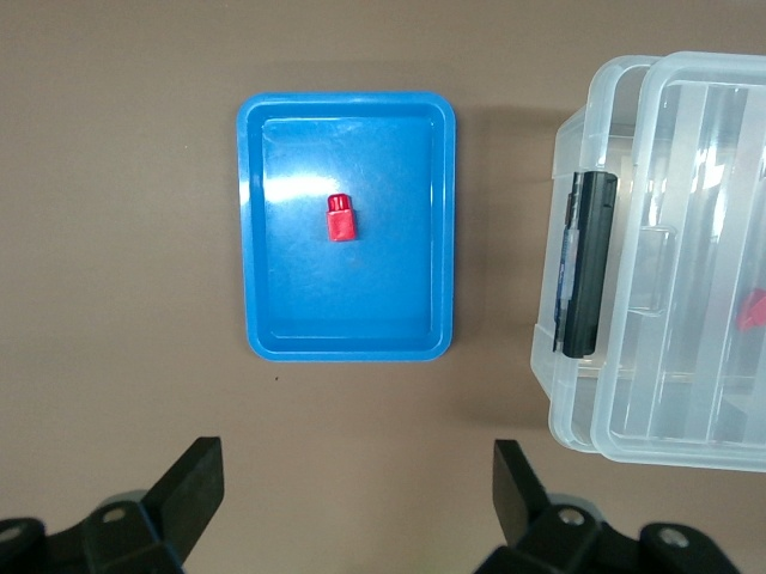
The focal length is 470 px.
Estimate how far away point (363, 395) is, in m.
0.64
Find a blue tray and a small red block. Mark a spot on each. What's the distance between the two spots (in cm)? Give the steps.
Blue tray: at (395, 287), depth: about 61.6 cm
Small red block: at (341, 220), depth: about 56.9 cm
Offset across the image: about 10.5 cm
Depth offset = 61.6 - 56.9 = 4.7 cm
Straight-line distance = sqrt(offset across the image^2 + depth offset^2) = sqrt(10.5^2 + 4.7^2) = 11.5 cm
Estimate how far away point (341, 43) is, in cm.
56.6
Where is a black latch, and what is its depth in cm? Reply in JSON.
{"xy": [587, 264], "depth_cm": 43.6}
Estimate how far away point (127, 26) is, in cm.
56.2
